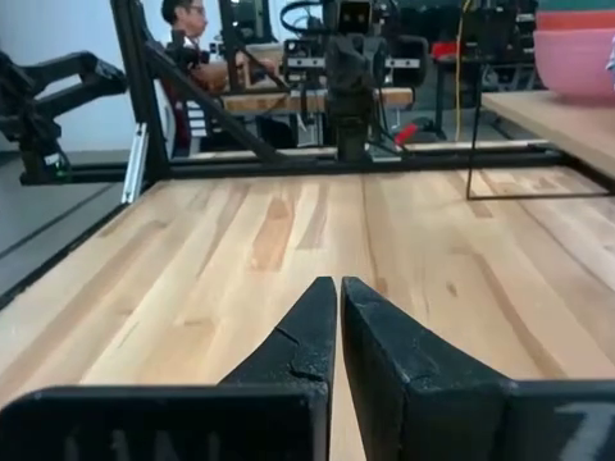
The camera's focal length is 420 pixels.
Compute the depth of the spot at pixel (438, 192) in camera coordinates. (Unit: millimetres) A rough figure will do. Just the number.
634
depth from camera for the spot at pixel (262, 283)
(Unit: millimetres) A rough figure will do. Just the number.
433
What is the distance between the camera and the spot at pixel (413, 355) in millimetres? A rough figure will do. Just the number.
66
I want to know how far the spot at pixel (262, 283) is from the spot at pixel (438, 192). (Unit: millimetres) A rough figure will do. Just the number.
337
Not the pixel distance, the real one: how far is the spot at pixel (168, 342) from the spot at pixel (413, 355) in millimetres? A rough figure will do. Just the number.
329
Find the depth of the spot at pixel (509, 234). (Unit: millimetres) A rough figure will do. Just the number.
496
Is the spot at pixel (441, 249) more distant from the camera than 1100 mm? Write 1 for yes and 0 for no.
0
Tell me the distance from the viewpoint to the spot at pixel (168, 342). (Unit: millimetres) A rough figure will do. Just the number.
356
